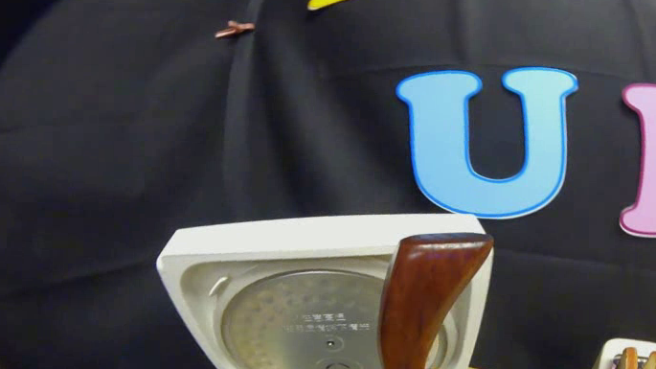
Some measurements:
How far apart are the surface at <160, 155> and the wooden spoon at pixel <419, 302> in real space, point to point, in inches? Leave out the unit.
32.8

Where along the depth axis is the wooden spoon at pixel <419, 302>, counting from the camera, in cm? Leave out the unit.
8.4

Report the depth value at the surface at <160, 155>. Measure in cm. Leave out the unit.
74.2

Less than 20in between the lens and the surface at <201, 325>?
yes

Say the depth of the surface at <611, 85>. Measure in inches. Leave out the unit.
13.3

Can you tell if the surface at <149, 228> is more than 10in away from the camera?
yes

